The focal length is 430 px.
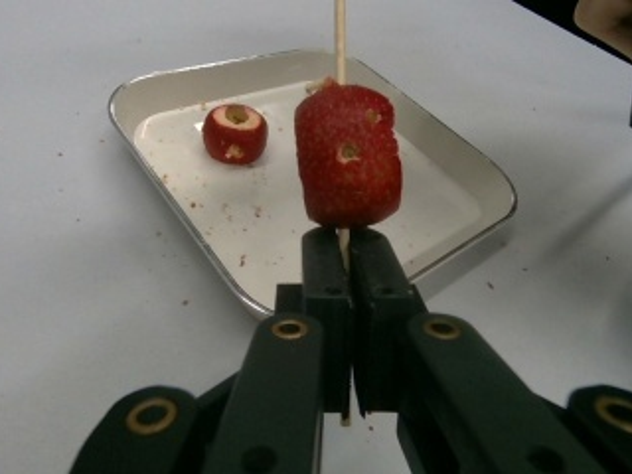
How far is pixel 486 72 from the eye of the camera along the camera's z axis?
0.339 m

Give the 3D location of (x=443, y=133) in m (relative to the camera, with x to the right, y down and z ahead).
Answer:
(0.067, -0.055, 0.229)

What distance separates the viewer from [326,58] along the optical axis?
0.258 metres

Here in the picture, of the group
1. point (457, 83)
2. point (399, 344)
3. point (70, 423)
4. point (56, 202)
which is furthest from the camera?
point (457, 83)

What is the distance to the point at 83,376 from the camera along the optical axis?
123 mm

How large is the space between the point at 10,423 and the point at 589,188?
0.970 ft

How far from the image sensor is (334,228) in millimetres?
92

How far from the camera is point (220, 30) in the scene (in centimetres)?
28.5

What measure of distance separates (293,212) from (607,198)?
19.3cm

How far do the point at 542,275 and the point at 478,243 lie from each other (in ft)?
0.101

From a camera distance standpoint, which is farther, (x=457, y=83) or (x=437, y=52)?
(x=437, y=52)

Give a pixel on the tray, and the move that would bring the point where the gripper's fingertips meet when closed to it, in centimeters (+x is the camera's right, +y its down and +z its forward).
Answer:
[473, 188], offset (7.5, -3.2, 10.8)

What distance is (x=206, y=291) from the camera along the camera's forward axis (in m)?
0.152

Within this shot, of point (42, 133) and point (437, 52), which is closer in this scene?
point (42, 133)

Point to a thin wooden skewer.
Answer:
(340, 42)

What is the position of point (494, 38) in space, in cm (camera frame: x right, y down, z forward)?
(16.1, -17.9, 39.2)

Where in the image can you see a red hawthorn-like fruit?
[348,151]

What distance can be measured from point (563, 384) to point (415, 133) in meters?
0.140

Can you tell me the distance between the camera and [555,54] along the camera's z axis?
1.302 feet

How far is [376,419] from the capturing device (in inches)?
5.22
